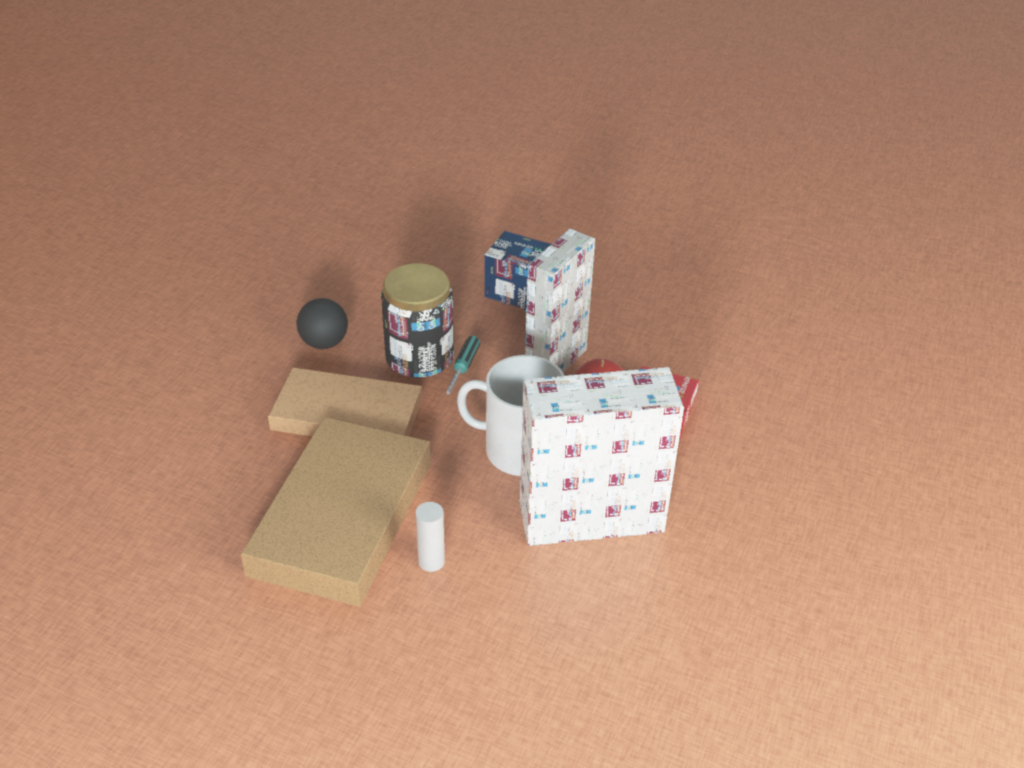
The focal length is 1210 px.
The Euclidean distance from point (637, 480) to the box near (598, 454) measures 0.06 m.
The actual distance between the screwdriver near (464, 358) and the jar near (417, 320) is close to 0.10 m.
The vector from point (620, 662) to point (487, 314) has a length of 0.58 m.
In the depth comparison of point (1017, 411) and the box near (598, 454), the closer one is the box near (598, 454).
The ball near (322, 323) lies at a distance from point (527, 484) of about 0.40 m.
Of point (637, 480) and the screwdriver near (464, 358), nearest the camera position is point (637, 480).
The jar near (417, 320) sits 1.48 m from the camera.
